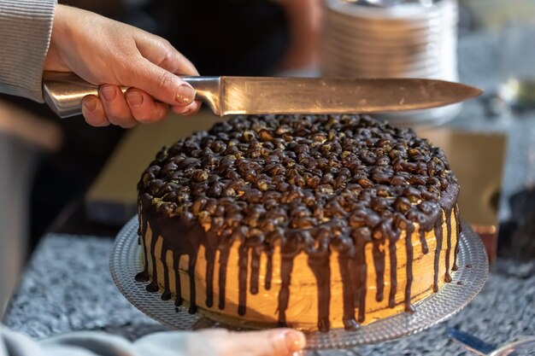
> Give me the range from the camera to the spot at (507, 194). Measure in centimetres.
Around 129.9 cm.
> What distance is the kitchen knife at (282, 96) from the camera at? Measure in centimetres.
Around 102.8 cm.
> How long would a straight line from the chocolate cake at (297, 220) to the cake plate at (314, 340) be? Measure in centimetres.
Around 9.0 cm.
> What depth does the camera see the cake plate at? Measure in centimetres.
Around 91.0 cm.
